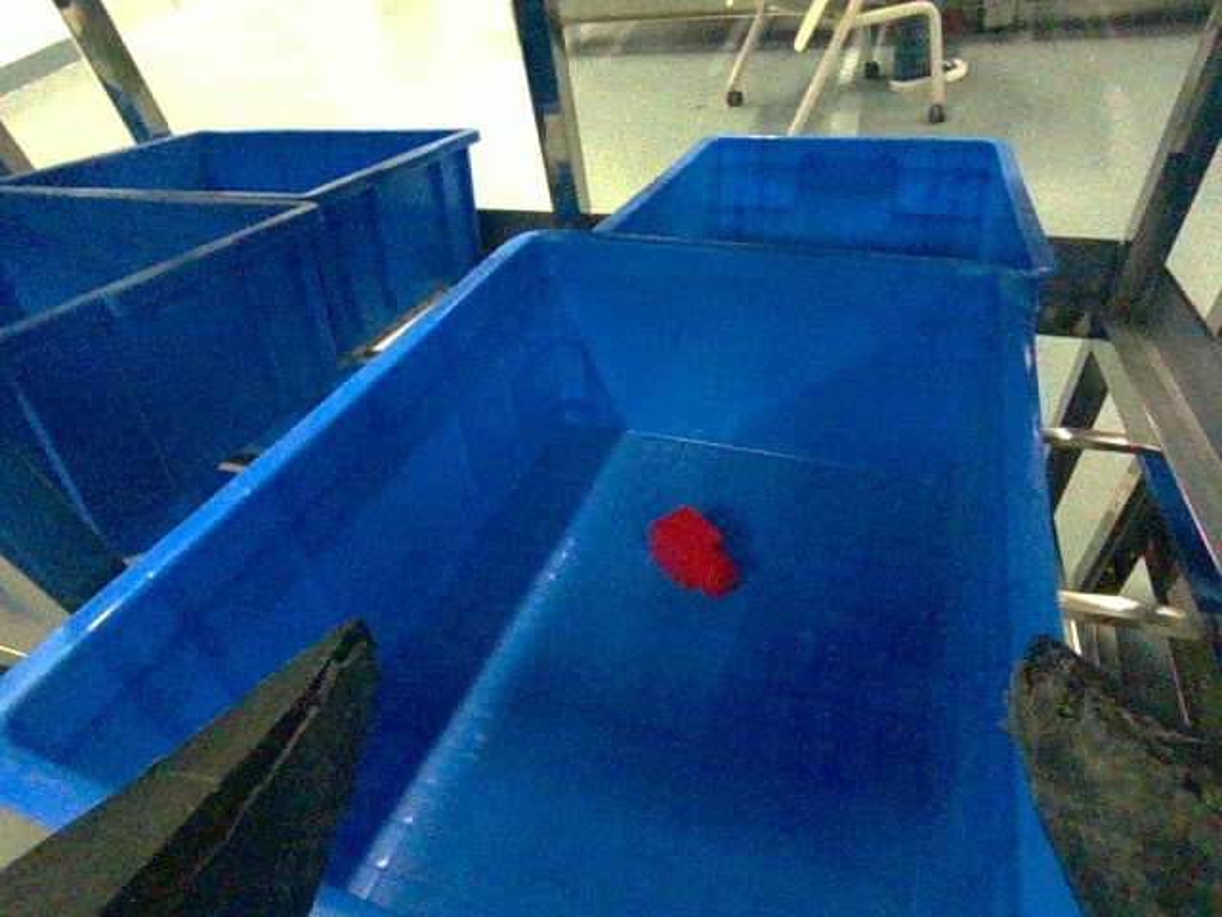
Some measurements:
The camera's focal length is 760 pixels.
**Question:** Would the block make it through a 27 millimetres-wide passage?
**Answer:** No

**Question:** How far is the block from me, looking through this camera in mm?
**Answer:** Roughly 473 millimetres from the viewpoint.

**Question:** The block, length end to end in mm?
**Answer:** Maybe 64 millimetres.

